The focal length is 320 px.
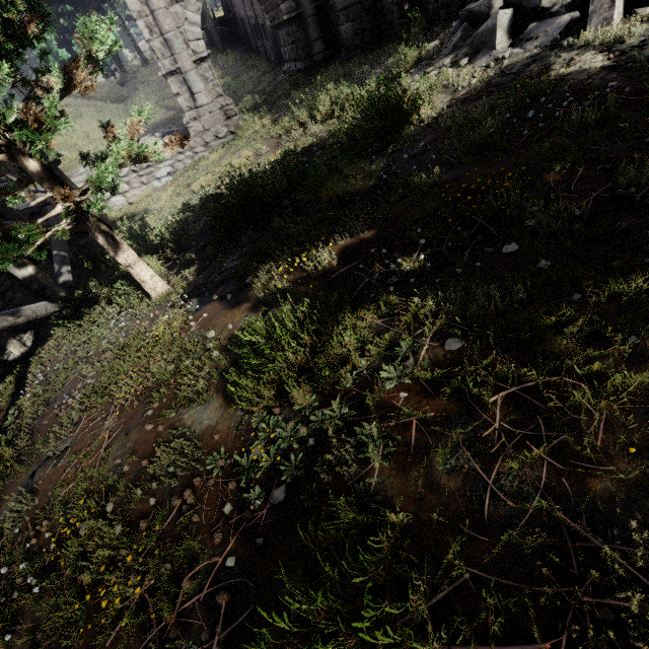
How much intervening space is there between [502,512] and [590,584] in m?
0.39

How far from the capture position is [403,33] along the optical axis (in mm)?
10711

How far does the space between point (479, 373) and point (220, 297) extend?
3.77 metres

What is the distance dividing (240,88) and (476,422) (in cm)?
2397

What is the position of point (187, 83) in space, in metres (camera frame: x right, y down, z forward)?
(-5.74, -10.07, 13.56)

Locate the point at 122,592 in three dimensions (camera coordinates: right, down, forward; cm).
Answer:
(-148, 196, 237)

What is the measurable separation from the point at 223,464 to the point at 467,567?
197cm

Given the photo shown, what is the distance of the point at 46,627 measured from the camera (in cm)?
246

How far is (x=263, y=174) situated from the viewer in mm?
6586

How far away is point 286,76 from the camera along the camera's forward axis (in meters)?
15.4

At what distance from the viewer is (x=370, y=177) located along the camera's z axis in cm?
496

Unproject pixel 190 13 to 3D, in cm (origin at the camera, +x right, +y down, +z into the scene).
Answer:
(-516, -1194, 1246)

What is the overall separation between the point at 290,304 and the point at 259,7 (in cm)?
2516

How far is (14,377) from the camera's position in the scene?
7.57 meters

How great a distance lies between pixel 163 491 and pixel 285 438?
1298 mm

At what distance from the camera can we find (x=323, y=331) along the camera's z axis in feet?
9.77

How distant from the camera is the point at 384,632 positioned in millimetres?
1509

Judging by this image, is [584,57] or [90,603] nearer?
[90,603]

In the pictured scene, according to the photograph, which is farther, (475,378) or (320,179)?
(320,179)

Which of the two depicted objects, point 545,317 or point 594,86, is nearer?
point 545,317

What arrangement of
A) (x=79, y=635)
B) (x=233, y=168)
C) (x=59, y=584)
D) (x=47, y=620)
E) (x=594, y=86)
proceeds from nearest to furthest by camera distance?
(x=79, y=635)
(x=47, y=620)
(x=59, y=584)
(x=594, y=86)
(x=233, y=168)

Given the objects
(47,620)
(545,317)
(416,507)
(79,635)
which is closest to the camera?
(416,507)

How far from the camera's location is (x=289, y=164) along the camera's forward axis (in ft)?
24.4
